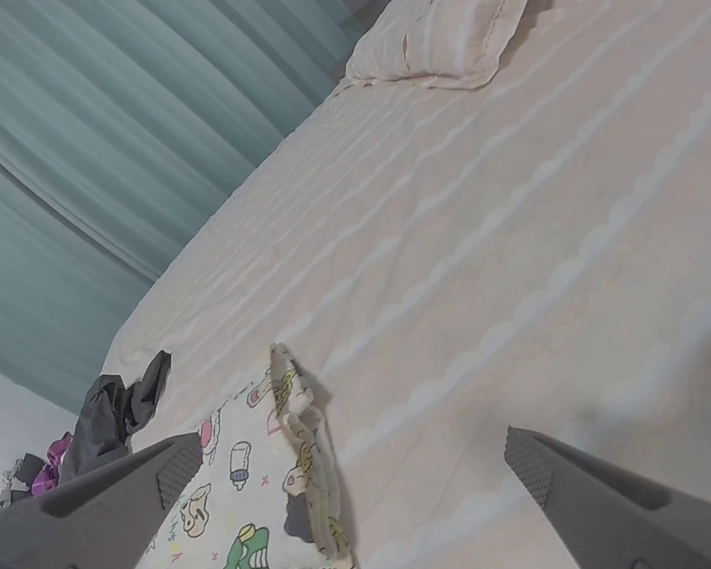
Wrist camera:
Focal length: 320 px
Which is the more faraway one, the spot at (95, 128) or the spot at (588, 210)?

The spot at (95, 128).

Between the spot at (471, 235) and the spot at (198, 66), which is further from where the shot was taken?

The spot at (198, 66).

What's the depth to the spot at (123, 408)?

20.9 inches.

How far away does the spot at (598, 72) sit from the point where this was shot?

9.5 inches.

Give me the depth of the spot at (512, 348).

7.0 inches.

So how far is the spot at (588, 210) from the spot at (598, 72)?

7.6 inches.

